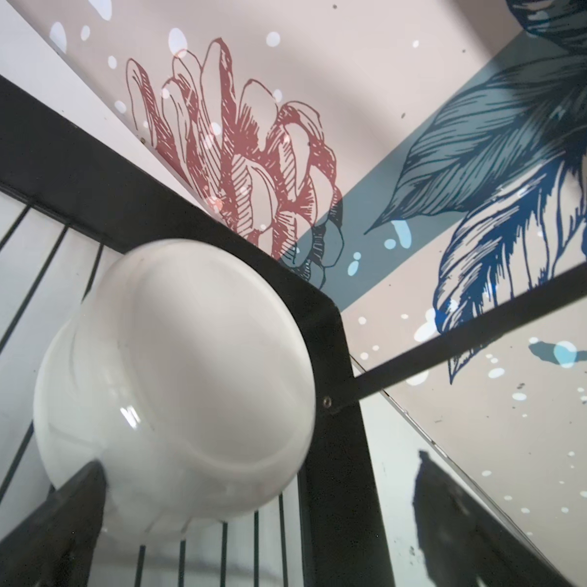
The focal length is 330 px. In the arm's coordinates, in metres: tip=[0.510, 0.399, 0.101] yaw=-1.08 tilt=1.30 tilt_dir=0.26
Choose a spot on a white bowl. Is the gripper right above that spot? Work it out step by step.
White bowl: at (174, 382)
Where the gripper would land: (231, 487)
Offset right in the picture ~ -0.025 m
Offset up in the picture ~ 0.023 m
Picture right, in the arm's axes = (cos(yaw), sin(yaw)) = (cos(-1.08), sin(-1.08)) = (0.471, -0.882)
Picture up, in the arm's axes = (-sin(yaw), cos(yaw)) = (0.882, 0.471)
Move = offset right * picture right + offset up * picture up = -0.025 * (0.471, -0.882) + 0.023 * (0.882, 0.471) = (0.009, 0.033) m
Target = tip + move = (0.510, 0.399) + (0.009, 0.033) = (0.519, 0.432) m
Distance to move = sqrt(0.009**2 + 0.033**2) = 0.034 m
Lined up (within 0.02 m)? 0.034 >= 0.02, so no
